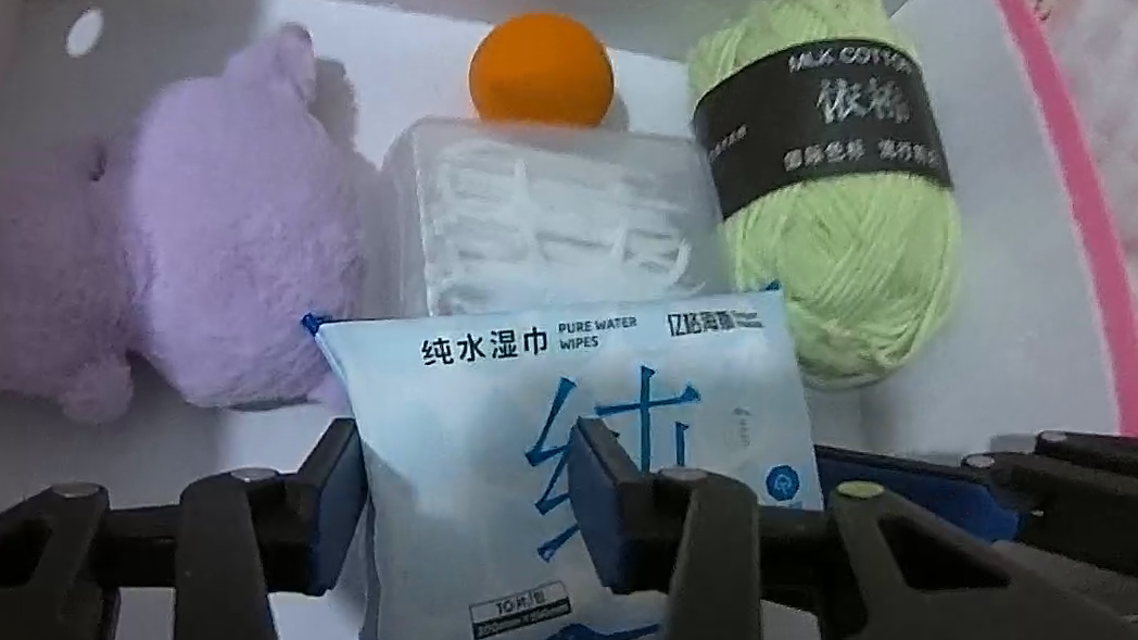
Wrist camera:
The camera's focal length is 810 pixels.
Prompt: Find the orange egg-shaped sponge. Give the pixel, then the depth in cm.
Response: x=541, y=68, 20.8 cm

Prompt: Find a green yarn ball and give the pixel.
Response: x=834, y=210

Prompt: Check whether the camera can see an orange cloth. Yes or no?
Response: No

Prompt: Give the pixel coordinates of a purple plush toy.
Response: x=172, y=253

